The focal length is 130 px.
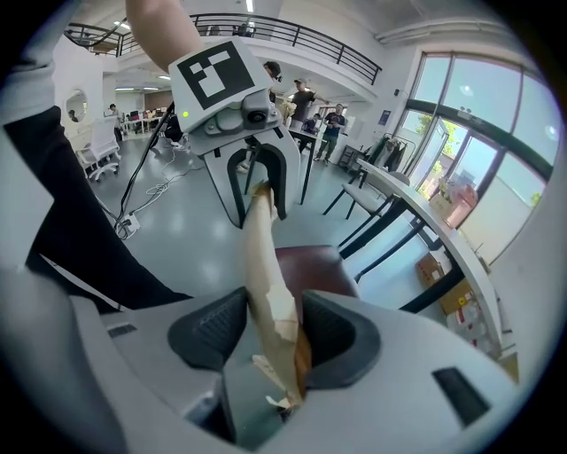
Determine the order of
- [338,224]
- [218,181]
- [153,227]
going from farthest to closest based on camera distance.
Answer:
[338,224]
[153,227]
[218,181]

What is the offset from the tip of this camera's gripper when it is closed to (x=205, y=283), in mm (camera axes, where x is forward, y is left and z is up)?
(601, 419, -288)

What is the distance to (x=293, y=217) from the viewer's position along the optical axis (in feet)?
4.447

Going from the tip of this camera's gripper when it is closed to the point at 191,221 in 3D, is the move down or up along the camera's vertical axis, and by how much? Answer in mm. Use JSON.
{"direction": "up", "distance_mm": 93}

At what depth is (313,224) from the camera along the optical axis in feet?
4.449

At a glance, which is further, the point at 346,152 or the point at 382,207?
the point at 346,152

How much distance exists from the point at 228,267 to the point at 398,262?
6.017 ft

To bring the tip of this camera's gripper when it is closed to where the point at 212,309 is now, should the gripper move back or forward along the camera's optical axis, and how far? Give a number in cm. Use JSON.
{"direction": "back", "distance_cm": 4.0}

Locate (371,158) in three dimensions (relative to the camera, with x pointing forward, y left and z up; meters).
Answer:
(2.915, -2.520, 1.815)

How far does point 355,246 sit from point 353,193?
66.7cm

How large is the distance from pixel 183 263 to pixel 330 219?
1476mm

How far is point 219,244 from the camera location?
3.025ft

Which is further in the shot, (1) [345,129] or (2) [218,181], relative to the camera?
(1) [345,129]

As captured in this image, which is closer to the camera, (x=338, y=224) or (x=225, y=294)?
(x=225, y=294)

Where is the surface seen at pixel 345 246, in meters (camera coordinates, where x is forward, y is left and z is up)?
(1.228, -0.677, -0.198)

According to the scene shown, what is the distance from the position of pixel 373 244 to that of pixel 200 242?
1.763 meters

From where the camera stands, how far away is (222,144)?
0.385 ft

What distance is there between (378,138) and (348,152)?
106.6 centimetres

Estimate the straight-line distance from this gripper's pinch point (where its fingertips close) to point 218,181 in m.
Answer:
0.116

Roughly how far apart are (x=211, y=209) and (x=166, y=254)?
0.551 meters

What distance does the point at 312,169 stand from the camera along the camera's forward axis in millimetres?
2786

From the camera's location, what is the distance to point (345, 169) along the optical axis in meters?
3.846

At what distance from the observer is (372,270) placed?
3.569 feet

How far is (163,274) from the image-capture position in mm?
648

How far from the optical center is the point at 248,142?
13.8 centimetres

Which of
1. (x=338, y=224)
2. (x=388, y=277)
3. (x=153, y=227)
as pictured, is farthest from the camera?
(x=338, y=224)

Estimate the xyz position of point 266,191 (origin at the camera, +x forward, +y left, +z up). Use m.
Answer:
(0.172, 0.015, 0.046)
